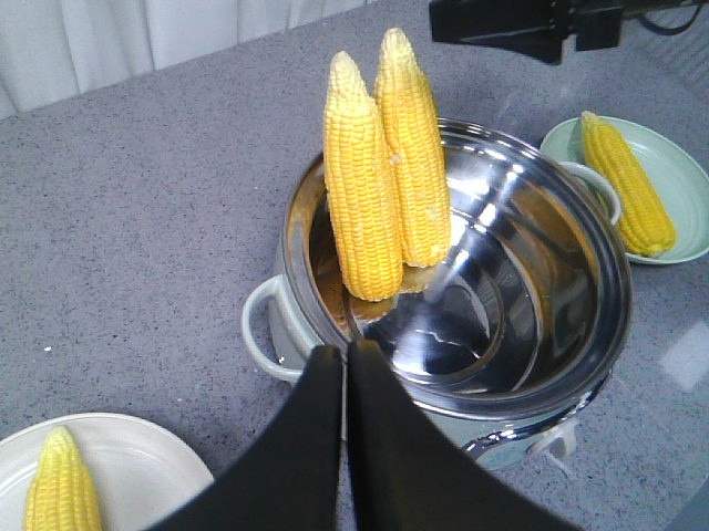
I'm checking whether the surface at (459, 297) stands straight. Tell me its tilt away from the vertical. 81°
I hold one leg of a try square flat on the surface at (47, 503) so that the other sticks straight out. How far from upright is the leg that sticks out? 12°
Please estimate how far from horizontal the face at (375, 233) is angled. 58°
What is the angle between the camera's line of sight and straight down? 33°
